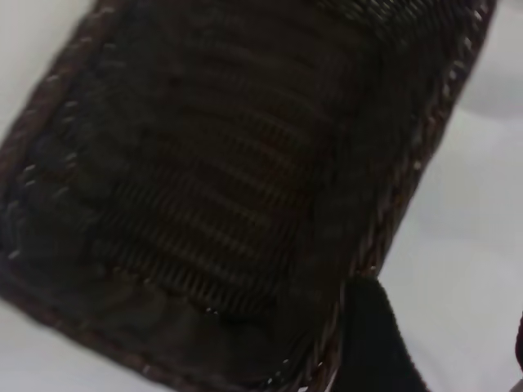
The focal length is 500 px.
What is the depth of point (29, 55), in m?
0.38
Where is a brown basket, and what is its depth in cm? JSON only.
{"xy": [215, 159], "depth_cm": 34.8}
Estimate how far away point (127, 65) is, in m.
0.31
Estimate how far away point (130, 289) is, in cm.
30.4
